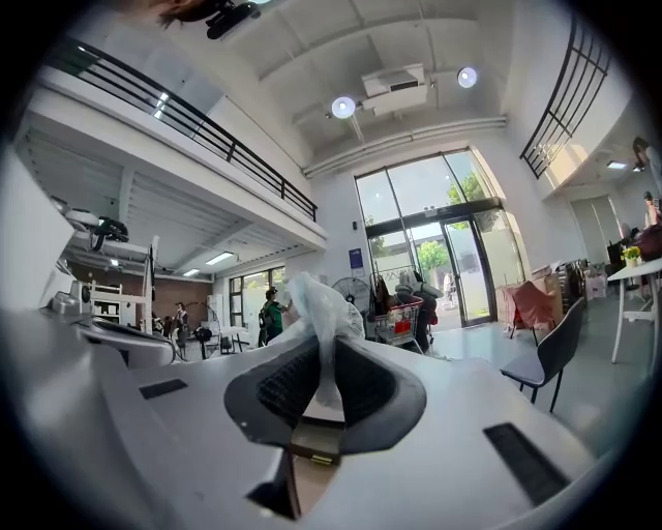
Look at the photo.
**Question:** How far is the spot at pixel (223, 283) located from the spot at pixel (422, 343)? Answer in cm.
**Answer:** ~696.7 cm

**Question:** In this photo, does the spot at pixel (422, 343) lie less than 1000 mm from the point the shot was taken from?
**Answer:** no

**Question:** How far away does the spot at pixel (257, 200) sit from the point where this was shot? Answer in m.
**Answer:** ~2.145 m

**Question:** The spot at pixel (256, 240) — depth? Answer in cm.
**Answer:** ~361.0 cm

